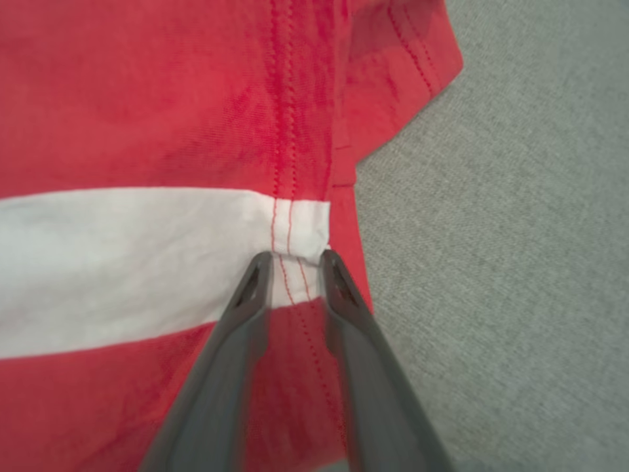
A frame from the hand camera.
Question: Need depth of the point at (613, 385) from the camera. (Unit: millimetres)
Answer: Depth: 116mm.

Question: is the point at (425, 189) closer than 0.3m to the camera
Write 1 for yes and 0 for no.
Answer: 1

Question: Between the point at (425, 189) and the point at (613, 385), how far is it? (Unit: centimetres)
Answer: Somewhere around 9.4cm.

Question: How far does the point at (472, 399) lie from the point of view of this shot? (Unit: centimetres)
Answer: Estimated at 10.4cm.

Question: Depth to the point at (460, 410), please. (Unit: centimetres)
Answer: Looks like 10.2cm.

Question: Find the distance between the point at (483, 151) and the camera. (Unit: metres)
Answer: Around 0.127m.

